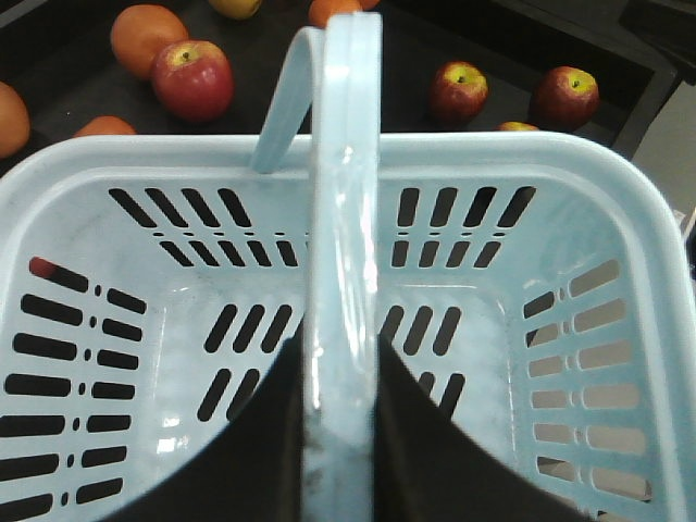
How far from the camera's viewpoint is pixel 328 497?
80mm

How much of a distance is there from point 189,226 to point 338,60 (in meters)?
0.188

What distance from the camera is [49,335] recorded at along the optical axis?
24.9cm

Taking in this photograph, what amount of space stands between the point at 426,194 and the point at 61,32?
25.73 inches

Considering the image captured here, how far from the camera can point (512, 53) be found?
0.739 m

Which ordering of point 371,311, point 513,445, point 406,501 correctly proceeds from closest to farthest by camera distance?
point 406,501
point 371,311
point 513,445

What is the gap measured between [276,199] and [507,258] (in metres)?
0.136

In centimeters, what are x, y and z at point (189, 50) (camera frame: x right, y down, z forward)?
(-16.3, -21.1, 60.4)

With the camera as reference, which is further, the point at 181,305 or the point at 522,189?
the point at 181,305

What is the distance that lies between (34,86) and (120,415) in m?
0.537

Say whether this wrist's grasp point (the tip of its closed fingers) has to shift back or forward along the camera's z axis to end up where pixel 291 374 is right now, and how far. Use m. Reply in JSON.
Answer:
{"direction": "back", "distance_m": 0.024}

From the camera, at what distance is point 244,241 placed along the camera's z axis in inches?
11.86

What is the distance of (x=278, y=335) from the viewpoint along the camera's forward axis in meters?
0.337

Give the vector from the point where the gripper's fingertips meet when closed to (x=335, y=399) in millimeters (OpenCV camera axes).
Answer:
(0, -4, -33)

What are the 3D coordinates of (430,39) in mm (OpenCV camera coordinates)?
(131, -281, 761)

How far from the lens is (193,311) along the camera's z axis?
0.343m

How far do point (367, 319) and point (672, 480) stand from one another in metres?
0.148

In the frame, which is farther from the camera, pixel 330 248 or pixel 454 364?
pixel 454 364

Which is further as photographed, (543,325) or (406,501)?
(543,325)

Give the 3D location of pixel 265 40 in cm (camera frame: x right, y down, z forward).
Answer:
(-9.7, -27.4, 74.3)

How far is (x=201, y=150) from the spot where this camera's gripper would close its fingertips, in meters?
0.139

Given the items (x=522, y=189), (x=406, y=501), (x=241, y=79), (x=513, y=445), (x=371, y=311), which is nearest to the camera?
(x=406, y=501)

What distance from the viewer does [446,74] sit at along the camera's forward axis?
0.617 m

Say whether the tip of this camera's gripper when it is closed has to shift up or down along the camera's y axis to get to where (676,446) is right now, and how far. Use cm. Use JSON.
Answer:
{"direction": "down", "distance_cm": 3.8}

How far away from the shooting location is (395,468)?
0.070 m

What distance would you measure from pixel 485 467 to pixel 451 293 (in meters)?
0.276

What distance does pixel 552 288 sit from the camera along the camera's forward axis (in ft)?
0.917
